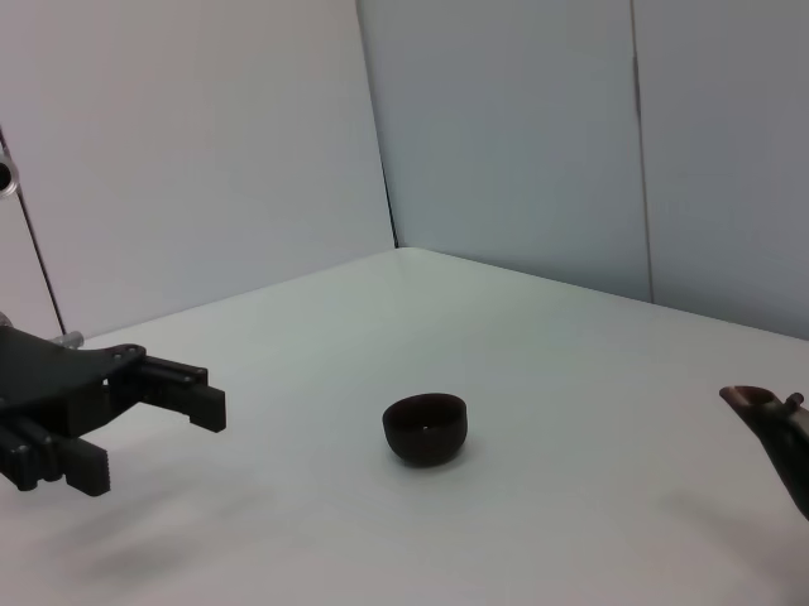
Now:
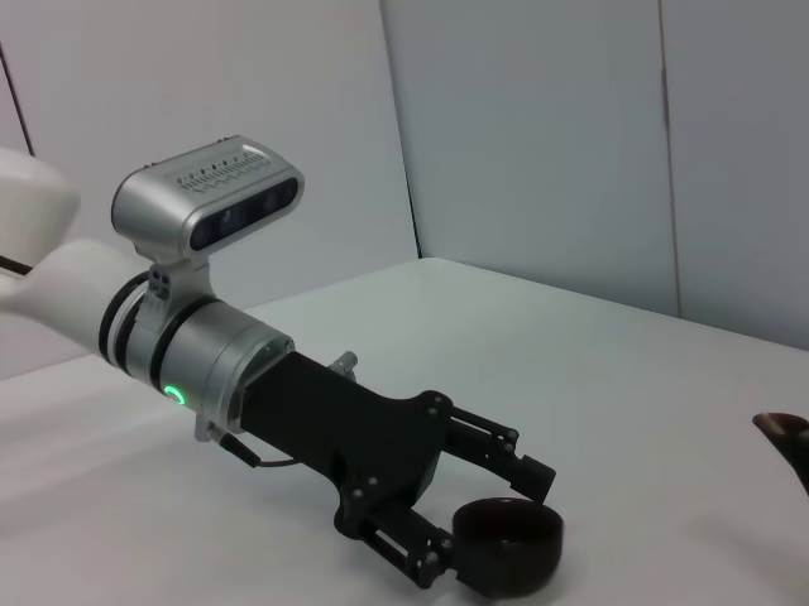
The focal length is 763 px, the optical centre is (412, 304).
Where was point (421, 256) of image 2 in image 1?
[397, 246]
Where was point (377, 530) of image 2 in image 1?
moved
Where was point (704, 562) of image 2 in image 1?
[674, 535]
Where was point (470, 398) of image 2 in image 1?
[446, 383]
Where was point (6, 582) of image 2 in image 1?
out of view
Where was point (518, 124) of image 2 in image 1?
[492, 113]
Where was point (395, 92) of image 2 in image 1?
[369, 82]
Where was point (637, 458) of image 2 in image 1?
[609, 438]
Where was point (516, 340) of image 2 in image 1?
[491, 326]
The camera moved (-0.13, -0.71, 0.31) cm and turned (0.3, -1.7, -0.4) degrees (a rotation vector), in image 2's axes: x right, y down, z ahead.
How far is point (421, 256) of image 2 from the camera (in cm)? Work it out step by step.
In image 1: (397, 246)
Lens distortion: small
With the camera's turn undone = (397, 246) rotated by (-0.3, 1.7, 0.4) degrees = (420, 250)
Parallax in y = 250 - 256 = -6 px, too small to triangulate
Depth by eye ≈ 98.6 cm
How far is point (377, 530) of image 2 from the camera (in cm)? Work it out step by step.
In image 1: it moved, so can't triangulate
Depth by eye ≈ 35.3 cm
